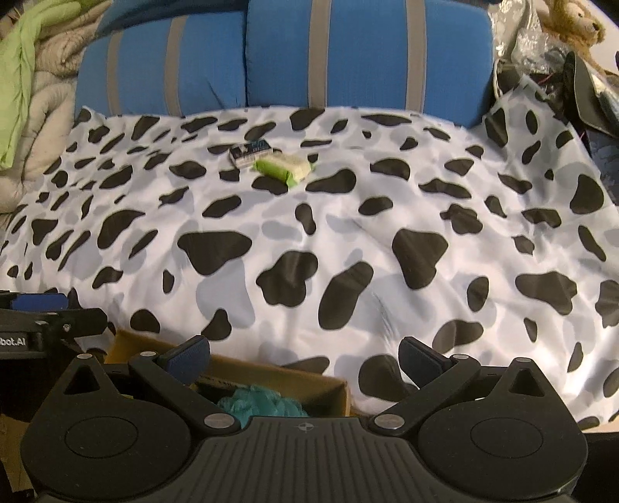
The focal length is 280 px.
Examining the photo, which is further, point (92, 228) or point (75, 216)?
point (75, 216)

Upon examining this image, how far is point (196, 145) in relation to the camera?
529mm

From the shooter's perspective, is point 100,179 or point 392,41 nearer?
point 392,41

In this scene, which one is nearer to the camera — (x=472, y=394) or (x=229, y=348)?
(x=472, y=394)

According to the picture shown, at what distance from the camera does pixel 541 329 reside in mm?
254

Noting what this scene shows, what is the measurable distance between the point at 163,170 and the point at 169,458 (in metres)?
0.552

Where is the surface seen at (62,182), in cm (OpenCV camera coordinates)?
(-63.3, -22.7, 53.6)

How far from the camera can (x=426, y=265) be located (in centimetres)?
30.8

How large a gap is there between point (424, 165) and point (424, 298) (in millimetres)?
268

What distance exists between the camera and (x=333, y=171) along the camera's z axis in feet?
1.502

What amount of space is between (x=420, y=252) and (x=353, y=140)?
12.21 inches

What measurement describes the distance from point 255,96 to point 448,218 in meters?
0.547

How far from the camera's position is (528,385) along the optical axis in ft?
0.219

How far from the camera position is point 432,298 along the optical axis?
11.26 inches

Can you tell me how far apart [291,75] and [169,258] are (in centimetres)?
49.8

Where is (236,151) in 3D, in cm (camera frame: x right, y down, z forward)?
(-12.5, -21.8, 49.2)

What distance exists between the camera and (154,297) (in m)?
0.326

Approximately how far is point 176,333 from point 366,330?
0.215 m

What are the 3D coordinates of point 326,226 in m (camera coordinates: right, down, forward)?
(0.029, -0.055, 0.371)

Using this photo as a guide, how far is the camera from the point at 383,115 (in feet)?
1.805

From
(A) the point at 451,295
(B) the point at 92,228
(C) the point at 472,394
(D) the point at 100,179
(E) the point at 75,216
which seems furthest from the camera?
(D) the point at 100,179

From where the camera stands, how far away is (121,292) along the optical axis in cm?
33.3

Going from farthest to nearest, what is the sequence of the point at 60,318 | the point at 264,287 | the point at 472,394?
the point at 264,287 → the point at 60,318 → the point at 472,394
